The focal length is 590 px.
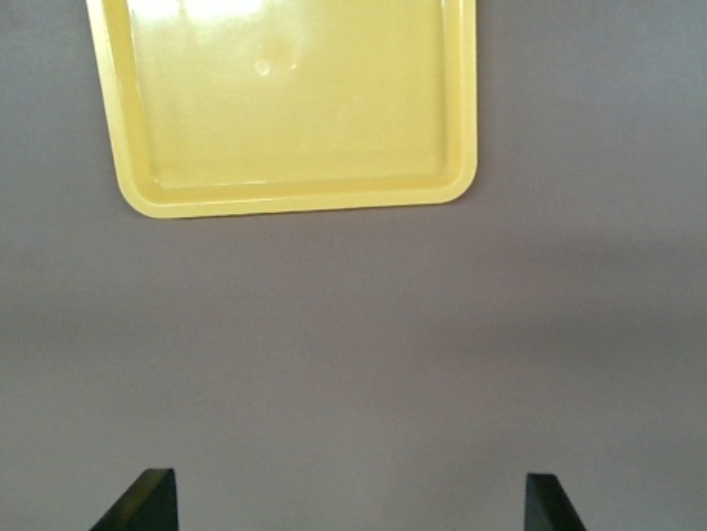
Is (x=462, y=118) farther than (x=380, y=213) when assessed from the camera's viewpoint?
No

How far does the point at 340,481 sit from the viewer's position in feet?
2.23

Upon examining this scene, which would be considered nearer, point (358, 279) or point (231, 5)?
point (231, 5)

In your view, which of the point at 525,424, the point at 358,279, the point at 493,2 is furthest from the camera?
the point at 525,424

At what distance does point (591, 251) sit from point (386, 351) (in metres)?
0.24

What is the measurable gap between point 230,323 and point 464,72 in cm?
34.4

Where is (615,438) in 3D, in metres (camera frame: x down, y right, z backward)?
(0.199, 0.302, -0.657)

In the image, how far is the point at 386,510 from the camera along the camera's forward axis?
0.69 meters

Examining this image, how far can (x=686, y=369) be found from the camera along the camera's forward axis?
63.3 centimetres

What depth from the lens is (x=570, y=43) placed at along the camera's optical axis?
0.55 meters

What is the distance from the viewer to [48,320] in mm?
634

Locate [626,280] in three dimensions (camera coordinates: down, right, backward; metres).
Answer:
(0.016, 0.289, -0.607)

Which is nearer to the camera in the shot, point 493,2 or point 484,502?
point 493,2

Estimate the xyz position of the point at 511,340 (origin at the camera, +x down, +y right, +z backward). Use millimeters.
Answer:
(81, 171, -628)

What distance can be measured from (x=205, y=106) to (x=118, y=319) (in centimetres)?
23.9

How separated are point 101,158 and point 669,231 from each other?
575mm

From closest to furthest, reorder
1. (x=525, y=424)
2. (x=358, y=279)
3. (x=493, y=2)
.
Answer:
(x=493, y=2) → (x=358, y=279) → (x=525, y=424)

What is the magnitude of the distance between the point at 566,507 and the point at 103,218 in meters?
0.57

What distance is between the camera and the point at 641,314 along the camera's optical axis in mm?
617

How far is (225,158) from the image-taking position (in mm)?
586

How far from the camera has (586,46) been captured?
21.55 inches

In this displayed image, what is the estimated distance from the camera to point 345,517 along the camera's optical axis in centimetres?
69.2

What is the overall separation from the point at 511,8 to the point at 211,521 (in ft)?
2.10
